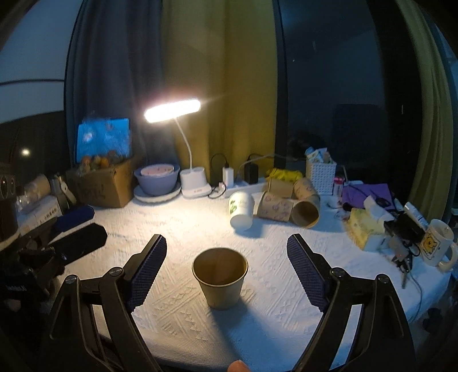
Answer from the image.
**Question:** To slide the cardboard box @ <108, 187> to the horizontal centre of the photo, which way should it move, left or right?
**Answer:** right

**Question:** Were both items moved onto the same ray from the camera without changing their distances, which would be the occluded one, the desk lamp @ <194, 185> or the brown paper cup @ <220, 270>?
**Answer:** the desk lamp

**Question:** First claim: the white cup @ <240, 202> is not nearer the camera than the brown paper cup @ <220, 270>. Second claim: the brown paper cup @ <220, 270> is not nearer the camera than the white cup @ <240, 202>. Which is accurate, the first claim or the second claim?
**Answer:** the first claim

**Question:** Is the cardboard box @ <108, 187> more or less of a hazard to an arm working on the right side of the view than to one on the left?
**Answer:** less

